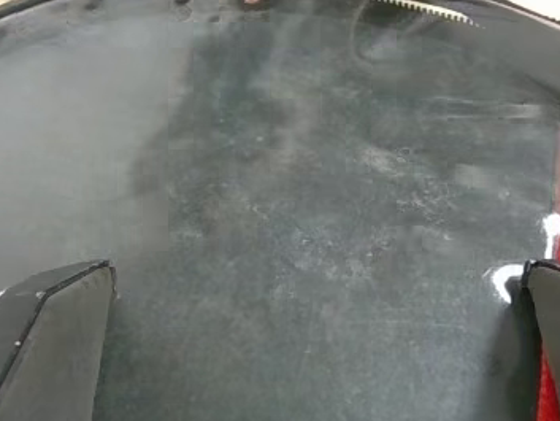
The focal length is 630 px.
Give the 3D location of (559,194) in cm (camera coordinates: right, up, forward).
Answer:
(5.1, 0.3, 11.6)

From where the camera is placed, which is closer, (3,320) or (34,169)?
(3,320)

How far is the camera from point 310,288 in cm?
10.9

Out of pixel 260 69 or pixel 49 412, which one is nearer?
pixel 49 412

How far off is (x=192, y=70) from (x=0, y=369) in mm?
91

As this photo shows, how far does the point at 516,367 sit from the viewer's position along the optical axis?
0.100 m

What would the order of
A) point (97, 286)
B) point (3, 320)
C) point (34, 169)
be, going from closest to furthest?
point (3, 320) → point (97, 286) → point (34, 169)

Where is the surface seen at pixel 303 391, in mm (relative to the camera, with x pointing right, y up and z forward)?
(4, -29, 98)

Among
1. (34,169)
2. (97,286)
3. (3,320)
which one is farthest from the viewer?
(34,169)

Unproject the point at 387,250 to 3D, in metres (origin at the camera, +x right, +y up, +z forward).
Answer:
(0.019, -0.007, 0.113)

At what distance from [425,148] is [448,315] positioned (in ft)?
0.118

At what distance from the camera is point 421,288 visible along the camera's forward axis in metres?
0.108

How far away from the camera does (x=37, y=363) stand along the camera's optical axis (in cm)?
7.0

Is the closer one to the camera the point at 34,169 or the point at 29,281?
the point at 29,281

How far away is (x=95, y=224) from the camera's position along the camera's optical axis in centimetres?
11.7

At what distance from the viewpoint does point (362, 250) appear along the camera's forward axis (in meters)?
0.113

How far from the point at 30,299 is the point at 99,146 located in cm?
5.8

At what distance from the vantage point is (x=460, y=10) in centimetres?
14.1

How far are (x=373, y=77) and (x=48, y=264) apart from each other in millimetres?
77

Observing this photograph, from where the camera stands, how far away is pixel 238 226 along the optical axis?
0.379 ft

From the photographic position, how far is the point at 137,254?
11.3 centimetres
